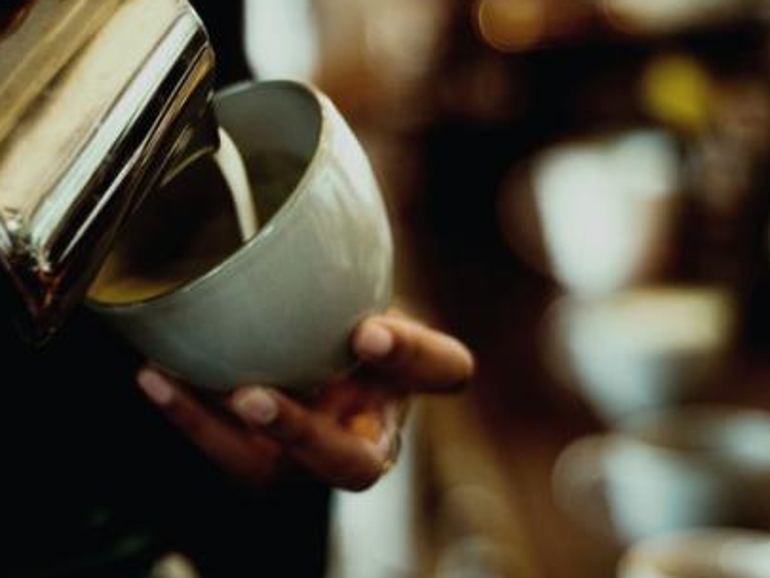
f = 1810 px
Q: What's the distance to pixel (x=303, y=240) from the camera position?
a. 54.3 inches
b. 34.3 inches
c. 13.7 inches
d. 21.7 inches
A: d
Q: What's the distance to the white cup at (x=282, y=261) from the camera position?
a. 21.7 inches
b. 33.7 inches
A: a
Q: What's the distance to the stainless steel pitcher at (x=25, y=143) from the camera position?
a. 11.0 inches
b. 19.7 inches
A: b
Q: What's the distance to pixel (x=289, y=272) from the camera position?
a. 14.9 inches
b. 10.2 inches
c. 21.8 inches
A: c
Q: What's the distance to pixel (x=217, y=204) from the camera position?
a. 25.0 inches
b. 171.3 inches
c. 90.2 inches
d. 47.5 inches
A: a
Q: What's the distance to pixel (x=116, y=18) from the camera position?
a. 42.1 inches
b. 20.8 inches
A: b
